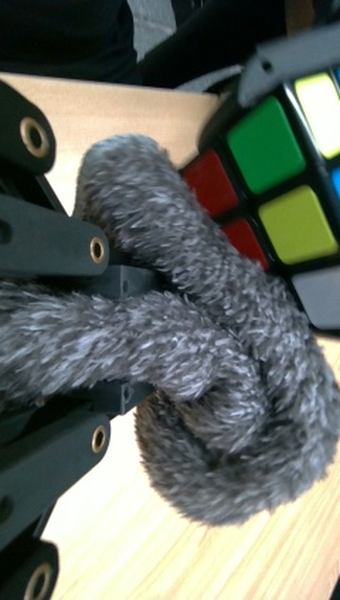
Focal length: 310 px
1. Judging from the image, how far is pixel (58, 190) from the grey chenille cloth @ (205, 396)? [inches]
Just about 6 inches.
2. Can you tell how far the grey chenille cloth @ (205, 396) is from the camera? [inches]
Its depth is about 3 inches.
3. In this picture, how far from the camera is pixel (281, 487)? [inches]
3 inches from the camera.
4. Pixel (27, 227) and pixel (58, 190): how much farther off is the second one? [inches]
Around 5 inches, I think.
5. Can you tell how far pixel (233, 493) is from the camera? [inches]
Maybe 3 inches.
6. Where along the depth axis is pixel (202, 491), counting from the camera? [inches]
3 inches, roughly.
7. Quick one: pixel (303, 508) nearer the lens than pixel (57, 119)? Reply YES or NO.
NO.
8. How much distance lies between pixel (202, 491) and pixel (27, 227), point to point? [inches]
Somewhere around 3 inches.
